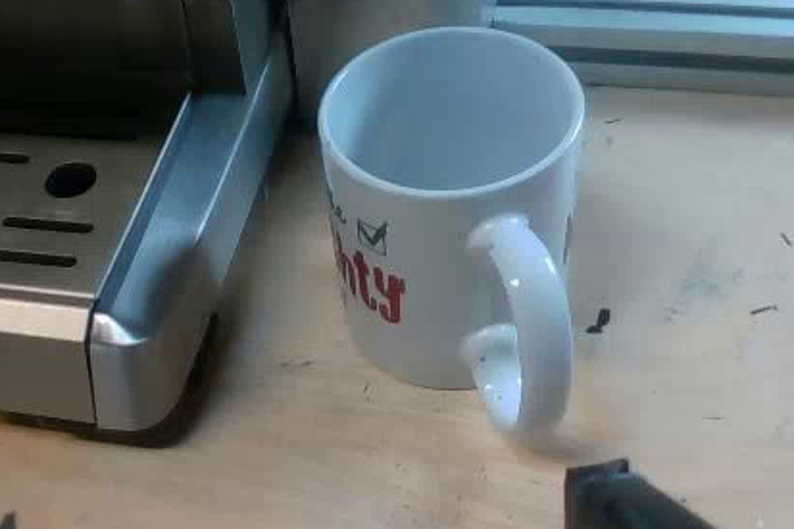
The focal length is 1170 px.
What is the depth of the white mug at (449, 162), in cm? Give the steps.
Physical size ≈ 12.0 cm
Endpoints: (439, 388), (455, 30)
Apparent size = √((455 − 439)² + (388 − 30)²) = 358 px
Depth = focal length × physical size ÷ apparent size = 1170 × 12.0 ÷ 358 = 39.2 cm
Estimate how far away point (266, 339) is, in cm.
43.5
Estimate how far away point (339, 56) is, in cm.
47.5
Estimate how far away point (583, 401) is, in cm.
39.7
